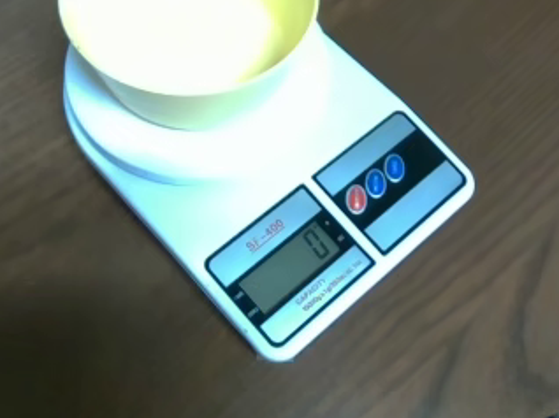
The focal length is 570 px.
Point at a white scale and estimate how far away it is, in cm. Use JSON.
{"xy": [289, 199], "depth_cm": 29.1}
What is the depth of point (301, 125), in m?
0.30
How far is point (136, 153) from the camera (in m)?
0.28
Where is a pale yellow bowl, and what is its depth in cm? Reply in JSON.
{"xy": [187, 13], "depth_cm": 29.9}
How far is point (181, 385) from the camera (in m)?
0.27
